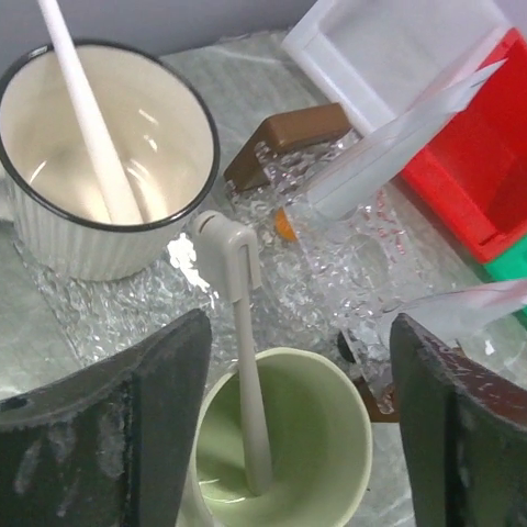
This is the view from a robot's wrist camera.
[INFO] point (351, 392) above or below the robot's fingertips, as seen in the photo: below
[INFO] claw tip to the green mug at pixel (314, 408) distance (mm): 111
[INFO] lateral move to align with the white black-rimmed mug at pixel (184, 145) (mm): 60 left
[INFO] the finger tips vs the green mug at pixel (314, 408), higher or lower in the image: higher
